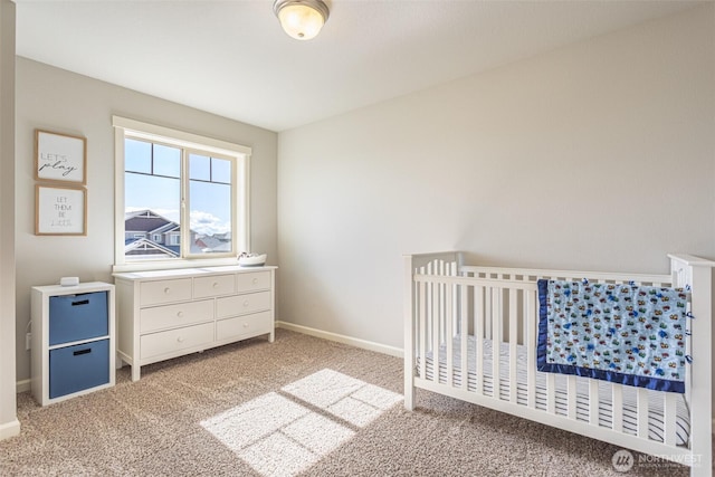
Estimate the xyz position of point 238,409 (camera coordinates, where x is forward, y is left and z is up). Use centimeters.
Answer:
(210, 72, -104)

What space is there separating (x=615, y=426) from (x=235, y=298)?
2.77 meters

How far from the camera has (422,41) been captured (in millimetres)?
2184

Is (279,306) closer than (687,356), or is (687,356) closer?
(687,356)

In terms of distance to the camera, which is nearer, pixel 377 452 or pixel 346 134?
pixel 377 452

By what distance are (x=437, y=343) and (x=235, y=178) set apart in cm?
280

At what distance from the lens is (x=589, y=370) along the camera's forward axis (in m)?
1.52

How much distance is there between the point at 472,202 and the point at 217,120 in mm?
2600

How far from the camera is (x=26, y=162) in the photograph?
236 centimetres

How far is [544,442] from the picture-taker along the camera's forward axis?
1742 millimetres

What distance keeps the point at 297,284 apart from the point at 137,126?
209cm

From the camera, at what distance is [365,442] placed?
176cm

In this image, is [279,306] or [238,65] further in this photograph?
[279,306]

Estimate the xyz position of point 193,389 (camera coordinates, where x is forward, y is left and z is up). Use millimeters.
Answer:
(2391, 1129, -1040)

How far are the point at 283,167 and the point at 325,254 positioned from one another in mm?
1185

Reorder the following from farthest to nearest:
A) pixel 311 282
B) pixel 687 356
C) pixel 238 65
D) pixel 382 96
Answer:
pixel 311 282
pixel 382 96
pixel 238 65
pixel 687 356

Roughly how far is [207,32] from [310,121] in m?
1.61

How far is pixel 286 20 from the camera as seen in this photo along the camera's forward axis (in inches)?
70.8

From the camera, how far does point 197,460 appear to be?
63.7 inches

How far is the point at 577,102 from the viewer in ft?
7.31

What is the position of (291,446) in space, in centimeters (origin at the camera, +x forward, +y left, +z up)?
(174, 33, -104)

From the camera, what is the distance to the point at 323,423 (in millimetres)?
1938

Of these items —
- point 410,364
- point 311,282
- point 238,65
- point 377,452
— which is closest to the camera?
point 377,452
